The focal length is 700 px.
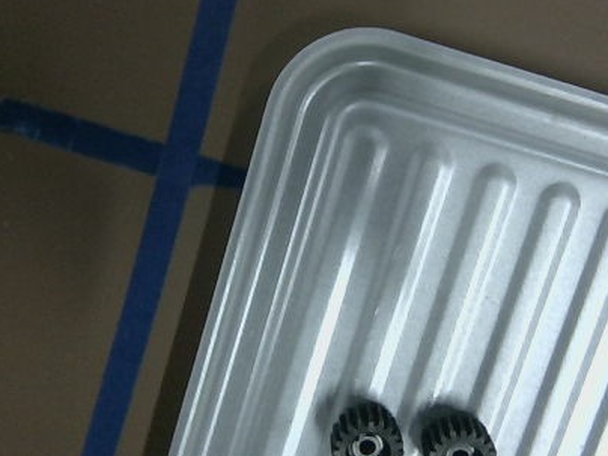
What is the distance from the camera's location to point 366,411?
210 mm

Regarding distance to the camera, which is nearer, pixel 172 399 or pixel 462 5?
pixel 462 5

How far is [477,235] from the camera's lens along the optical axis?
0.204m

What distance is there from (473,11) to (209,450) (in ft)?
0.504

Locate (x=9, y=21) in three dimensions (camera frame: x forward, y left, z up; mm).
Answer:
(202, 82, 58)

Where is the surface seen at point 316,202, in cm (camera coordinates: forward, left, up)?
(20.4, -0.4, 0.8)

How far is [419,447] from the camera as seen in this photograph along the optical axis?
0.216 metres

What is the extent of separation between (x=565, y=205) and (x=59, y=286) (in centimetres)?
15.2

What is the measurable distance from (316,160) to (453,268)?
0.171 ft

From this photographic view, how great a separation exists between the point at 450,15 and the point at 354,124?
0.041 meters

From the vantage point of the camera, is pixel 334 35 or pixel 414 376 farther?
pixel 414 376

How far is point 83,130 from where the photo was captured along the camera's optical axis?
0.206 meters

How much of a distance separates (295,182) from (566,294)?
88 mm

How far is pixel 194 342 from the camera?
0.707 ft

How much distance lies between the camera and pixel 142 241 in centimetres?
21.1

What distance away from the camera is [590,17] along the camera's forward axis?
19.2 centimetres

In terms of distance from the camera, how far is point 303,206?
0.204m

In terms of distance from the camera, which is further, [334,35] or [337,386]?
[337,386]

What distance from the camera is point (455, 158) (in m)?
0.200

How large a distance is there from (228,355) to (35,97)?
93 mm

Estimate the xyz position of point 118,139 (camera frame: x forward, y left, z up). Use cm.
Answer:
(20.6, 5.3, 2.6)
